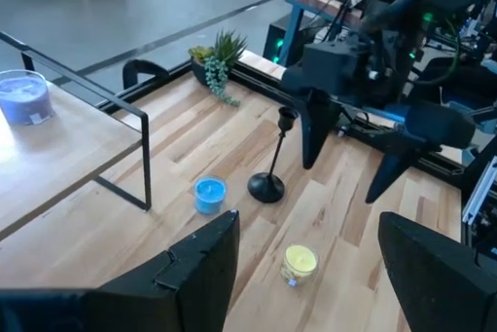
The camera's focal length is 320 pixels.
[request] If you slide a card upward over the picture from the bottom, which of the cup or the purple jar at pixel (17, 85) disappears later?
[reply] the purple jar
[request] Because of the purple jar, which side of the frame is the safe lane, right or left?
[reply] right
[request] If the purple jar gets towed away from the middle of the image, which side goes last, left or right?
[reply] right
